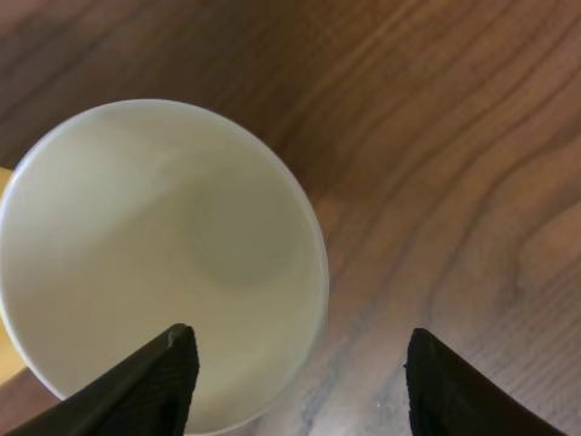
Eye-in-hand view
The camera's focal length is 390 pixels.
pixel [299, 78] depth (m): 0.16
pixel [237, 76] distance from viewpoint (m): 0.17
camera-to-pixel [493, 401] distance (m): 0.06
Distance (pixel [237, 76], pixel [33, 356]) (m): 0.13
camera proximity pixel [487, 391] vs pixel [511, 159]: pixel [487, 391]
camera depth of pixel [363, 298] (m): 0.17
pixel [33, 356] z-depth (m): 0.10
